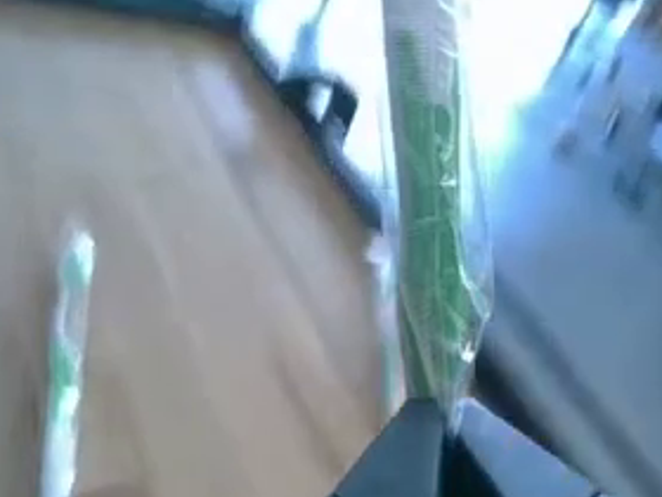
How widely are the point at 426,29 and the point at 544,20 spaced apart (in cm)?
391.8

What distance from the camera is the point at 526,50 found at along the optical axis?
150.08 inches

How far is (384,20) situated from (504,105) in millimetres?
3416

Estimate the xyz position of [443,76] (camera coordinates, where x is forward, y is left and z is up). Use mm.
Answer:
(109, -16, 24)

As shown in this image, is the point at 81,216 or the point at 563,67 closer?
the point at 81,216

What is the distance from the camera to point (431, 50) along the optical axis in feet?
0.358

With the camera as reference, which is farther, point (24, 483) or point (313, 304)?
point (313, 304)

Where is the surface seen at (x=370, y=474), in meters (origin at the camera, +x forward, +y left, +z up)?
(0.077, -0.004, -0.023)

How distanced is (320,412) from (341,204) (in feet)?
0.724

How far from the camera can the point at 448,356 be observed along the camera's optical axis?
0.331ft

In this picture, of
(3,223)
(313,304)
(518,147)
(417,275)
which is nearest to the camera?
(417,275)

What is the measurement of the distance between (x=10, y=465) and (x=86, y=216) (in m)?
0.186

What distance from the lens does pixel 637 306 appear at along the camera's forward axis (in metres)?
2.486

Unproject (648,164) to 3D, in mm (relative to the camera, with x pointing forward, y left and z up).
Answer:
(3465, -1477, 388)

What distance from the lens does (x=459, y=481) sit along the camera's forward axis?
0.085m

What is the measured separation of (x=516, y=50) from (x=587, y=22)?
0.360 meters

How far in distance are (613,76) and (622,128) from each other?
0.930 ft

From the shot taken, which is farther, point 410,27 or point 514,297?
point 514,297

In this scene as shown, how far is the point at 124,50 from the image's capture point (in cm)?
65.7

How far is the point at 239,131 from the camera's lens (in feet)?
2.083

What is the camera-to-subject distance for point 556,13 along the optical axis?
3.701m

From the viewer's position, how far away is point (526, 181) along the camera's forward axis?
9.453 feet

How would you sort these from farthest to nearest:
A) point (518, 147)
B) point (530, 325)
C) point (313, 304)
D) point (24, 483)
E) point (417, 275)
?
point (518, 147) > point (530, 325) > point (313, 304) > point (24, 483) > point (417, 275)
